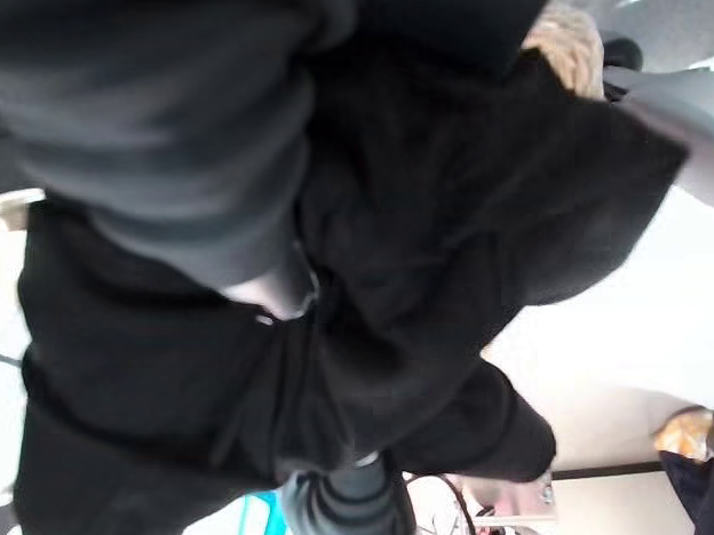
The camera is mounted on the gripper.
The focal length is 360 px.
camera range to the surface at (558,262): 3.9 inches
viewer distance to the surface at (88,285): 3.6 inches
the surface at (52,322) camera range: 3.7 inches
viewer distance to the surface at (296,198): 3.3 inches
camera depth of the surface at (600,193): 3.7 inches
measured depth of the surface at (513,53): 3.3 inches
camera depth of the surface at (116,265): 3.6 inches
